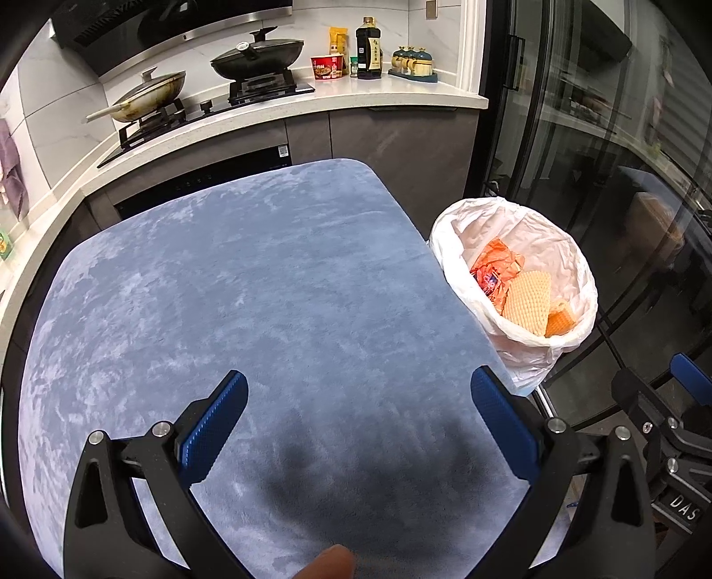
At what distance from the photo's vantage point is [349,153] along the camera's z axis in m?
0.735

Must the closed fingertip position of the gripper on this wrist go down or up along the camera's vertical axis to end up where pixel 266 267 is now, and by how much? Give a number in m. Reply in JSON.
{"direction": "up", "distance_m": 0.058}

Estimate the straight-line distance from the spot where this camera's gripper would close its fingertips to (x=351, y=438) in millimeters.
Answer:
90

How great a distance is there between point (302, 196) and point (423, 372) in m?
0.292

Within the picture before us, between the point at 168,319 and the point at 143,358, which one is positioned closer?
the point at 143,358

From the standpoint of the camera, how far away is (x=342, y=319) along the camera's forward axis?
0.807 feet

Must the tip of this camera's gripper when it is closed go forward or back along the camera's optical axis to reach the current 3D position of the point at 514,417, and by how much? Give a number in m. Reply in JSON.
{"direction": "back", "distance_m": 0.057}

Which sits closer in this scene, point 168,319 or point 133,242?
point 168,319

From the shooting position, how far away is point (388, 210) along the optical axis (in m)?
0.350

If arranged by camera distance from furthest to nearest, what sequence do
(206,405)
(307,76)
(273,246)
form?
(307,76)
(273,246)
(206,405)

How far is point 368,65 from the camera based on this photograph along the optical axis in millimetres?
742

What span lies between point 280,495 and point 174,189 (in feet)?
2.628

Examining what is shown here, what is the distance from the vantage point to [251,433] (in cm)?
17.9

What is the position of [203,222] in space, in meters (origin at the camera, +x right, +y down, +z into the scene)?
(-0.224, -0.096, 0.347)

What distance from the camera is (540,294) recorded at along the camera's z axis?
0.299 m

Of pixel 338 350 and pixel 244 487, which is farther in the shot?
pixel 338 350

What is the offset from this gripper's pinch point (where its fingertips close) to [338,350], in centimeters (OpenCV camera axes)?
(-1.5, 1.7, 9.6)

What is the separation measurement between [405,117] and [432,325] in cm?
69.7

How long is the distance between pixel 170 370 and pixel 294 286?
15.1 centimetres

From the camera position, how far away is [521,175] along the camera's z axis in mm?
704

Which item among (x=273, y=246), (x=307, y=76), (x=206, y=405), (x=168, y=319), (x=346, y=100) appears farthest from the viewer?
(x=307, y=76)

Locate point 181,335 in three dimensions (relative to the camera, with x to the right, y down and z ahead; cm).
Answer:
(-17.5, 4.6, 23.0)

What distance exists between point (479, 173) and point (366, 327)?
0.944 metres

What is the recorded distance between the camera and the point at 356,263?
0.950 ft

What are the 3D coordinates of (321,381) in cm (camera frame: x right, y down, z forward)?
(-2.8, 7.4, 20.9)

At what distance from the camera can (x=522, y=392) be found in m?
0.306

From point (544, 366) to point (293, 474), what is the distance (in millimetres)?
293
